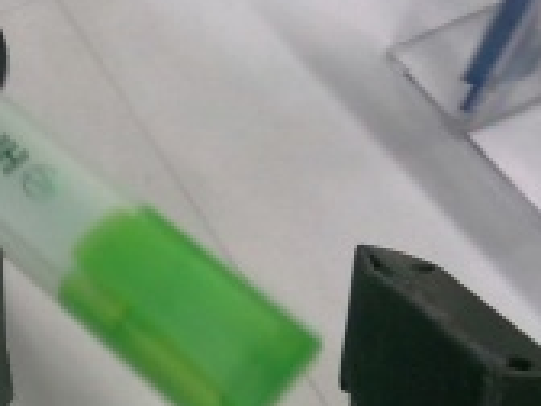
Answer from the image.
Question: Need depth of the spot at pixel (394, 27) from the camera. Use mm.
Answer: 272

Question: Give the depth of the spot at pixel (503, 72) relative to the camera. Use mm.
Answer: 224

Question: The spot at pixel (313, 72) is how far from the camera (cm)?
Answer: 25.6

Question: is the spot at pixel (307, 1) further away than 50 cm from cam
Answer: no

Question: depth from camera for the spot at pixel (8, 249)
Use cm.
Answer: 12.1

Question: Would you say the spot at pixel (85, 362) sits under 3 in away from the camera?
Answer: no

